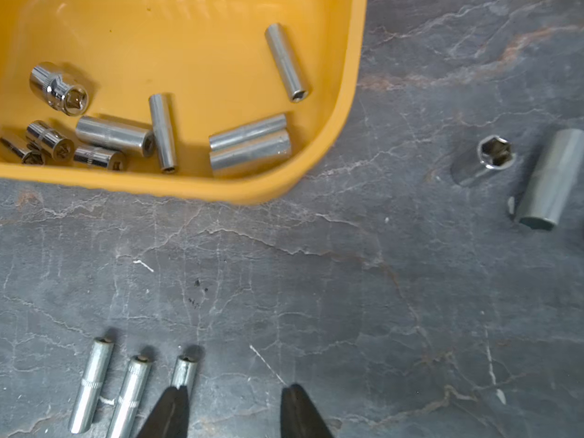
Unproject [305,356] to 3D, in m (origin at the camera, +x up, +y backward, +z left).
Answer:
(-0.069, -0.171, -0.006)

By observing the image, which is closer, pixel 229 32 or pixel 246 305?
pixel 246 305

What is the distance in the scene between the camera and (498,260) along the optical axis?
0.185m

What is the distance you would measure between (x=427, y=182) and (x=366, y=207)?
0.115 ft

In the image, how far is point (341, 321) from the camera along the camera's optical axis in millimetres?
175

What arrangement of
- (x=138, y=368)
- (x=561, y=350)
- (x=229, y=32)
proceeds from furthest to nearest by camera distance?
(x=229, y=32) → (x=561, y=350) → (x=138, y=368)

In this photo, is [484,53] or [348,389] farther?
[484,53]

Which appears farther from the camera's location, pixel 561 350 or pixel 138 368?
pixel 561 350

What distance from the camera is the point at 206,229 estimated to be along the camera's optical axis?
7.22 inches

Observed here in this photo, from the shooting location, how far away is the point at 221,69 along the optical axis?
0.201 m

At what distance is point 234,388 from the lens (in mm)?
166

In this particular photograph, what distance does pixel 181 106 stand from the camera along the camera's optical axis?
19.5 centimetres

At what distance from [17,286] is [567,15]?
366 mm

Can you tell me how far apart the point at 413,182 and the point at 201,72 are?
0.478ft

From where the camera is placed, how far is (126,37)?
0.669 ft

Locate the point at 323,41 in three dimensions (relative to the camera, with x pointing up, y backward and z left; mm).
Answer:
(98, -193, -16)

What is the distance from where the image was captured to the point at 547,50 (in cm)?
21.1

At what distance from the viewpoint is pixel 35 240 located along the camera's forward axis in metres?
0.178

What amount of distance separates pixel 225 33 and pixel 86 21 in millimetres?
106

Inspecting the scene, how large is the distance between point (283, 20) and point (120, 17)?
11.7 cm

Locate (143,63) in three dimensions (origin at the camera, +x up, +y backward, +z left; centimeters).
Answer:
(10.0, -20.1, 10.3)

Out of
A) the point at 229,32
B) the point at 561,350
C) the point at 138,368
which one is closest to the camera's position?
the point at 138,368

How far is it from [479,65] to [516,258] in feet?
0.345
